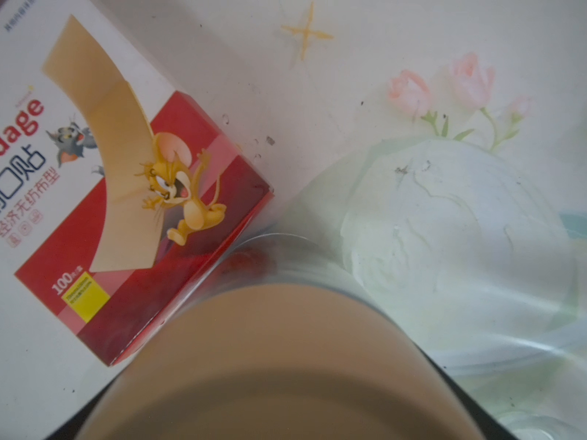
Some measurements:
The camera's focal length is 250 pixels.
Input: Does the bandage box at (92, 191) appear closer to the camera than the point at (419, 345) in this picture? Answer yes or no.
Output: Yes.
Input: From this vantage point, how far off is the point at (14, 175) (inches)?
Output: 3.9
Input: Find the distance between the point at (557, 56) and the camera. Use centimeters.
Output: 14.9
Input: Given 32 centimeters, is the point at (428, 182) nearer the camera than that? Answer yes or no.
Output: Yes.
